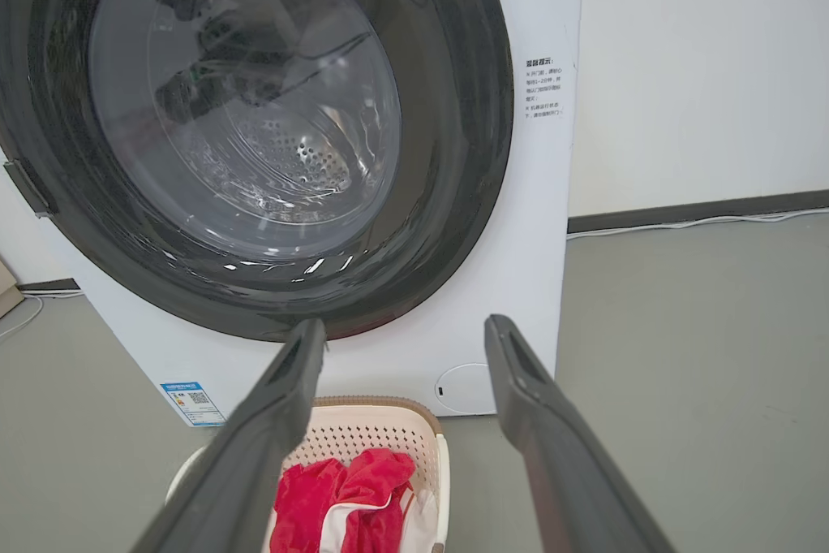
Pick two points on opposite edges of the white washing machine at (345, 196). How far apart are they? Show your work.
Actual span: about 57.6 cm
Edge pixels: (24, 196), (567, 196)
Apparent span = 567 - 24 = 543 px
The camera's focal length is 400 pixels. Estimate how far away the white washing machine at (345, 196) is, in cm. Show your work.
Depth = focal length * actual span / apparent span = 400 * 57.6 / 543 = 42.4 cm
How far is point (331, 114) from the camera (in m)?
0.429
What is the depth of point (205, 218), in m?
0.487
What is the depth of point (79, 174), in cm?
42.0
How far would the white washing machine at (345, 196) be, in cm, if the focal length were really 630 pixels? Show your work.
Depth = focal length * actual span / apparent span = 630 * 57.6 / 543 = 66.8 cm
